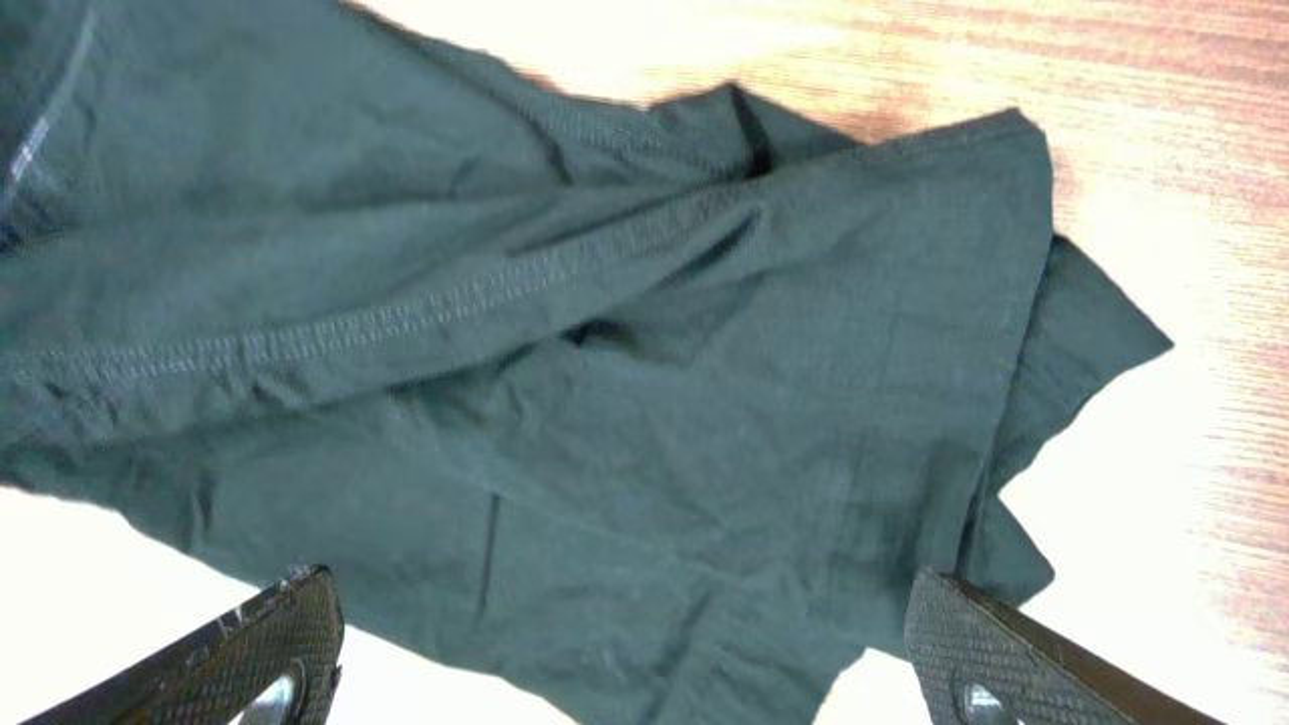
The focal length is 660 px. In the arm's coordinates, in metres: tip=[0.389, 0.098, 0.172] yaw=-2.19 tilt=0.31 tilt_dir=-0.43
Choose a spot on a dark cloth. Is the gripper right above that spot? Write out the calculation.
Dark cloth: at (611, 369)
Spot straight below the gripper: (665, 401)
Offset right in the picture ≈ -0.020 m
Offset up in the picture ≈ 0.011 m
Picture right, in the arm's axes = (cos(yaw), sin(yaw)) = (cos(-2.19), sin(-2.19)) = (-0.580, -0.814)
Picture up, in the arm's axes = (-sin(yaw), cos(yaw)) = (0.814, -0.580)
Move = offset right × picture right + offset up × picture up = -0.020 × (-0.580, -0.814) + 0.011 × (0.814, -0.580) = (0.021, 0.010) m
Goal = tip + move = (0.389, 0.098) + (0.021, 0.010) = (0.410, 0.108) m
Length of the move = √(0.021² + 0.010²) = 0.023 m
Lined up (within 0.02 m)? 0.023 ≥ 0.02, so no
